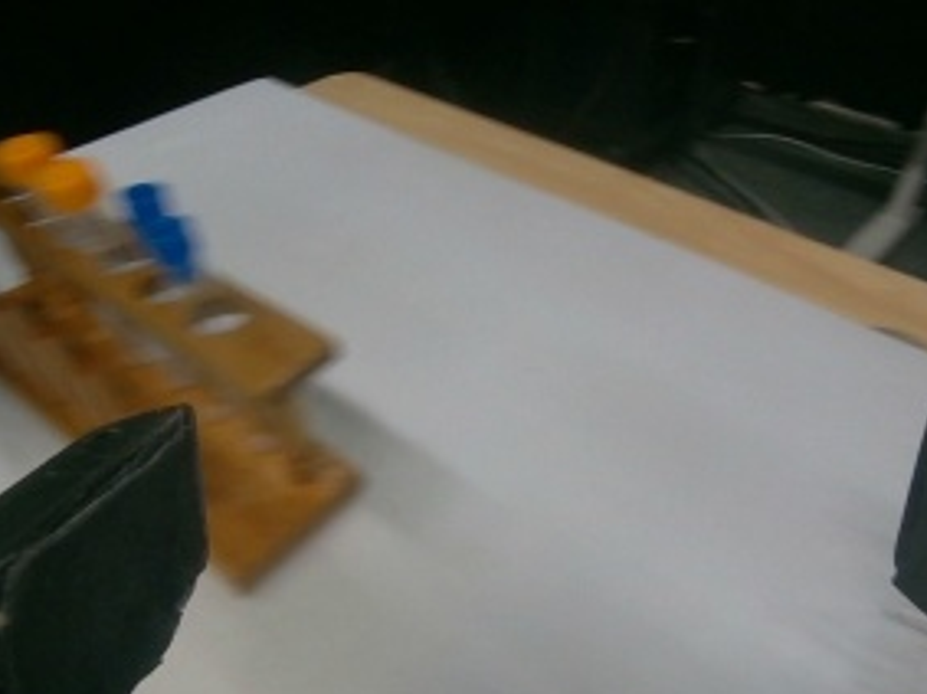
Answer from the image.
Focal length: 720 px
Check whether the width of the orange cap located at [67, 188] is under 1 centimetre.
no
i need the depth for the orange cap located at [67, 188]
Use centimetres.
25.1
